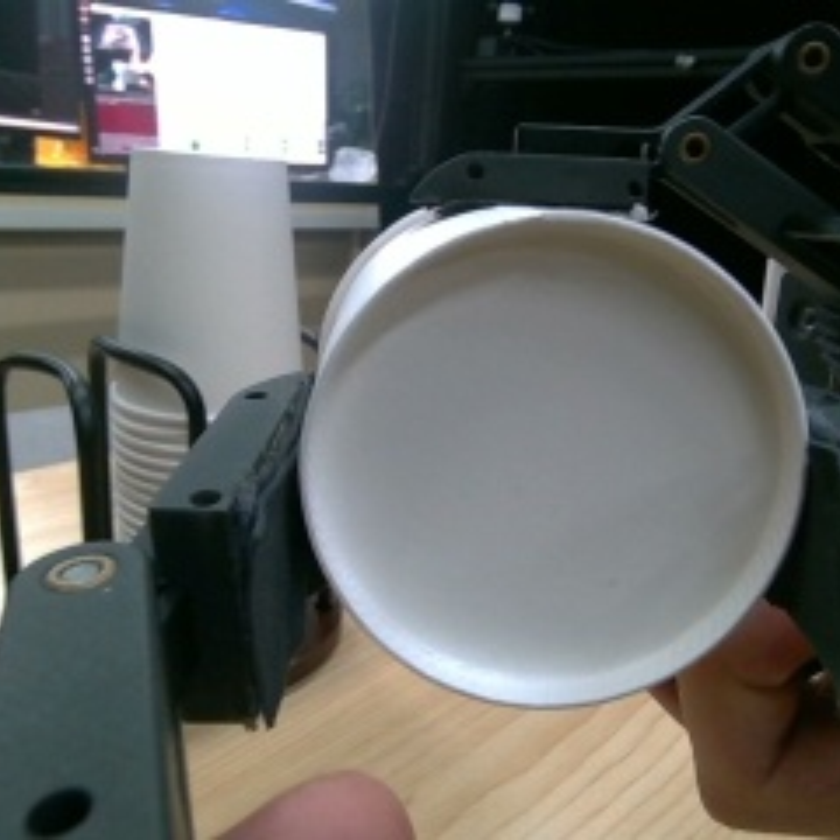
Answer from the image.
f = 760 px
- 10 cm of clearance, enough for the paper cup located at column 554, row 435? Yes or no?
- yes
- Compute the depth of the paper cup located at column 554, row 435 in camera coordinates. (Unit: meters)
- around 0.090 m
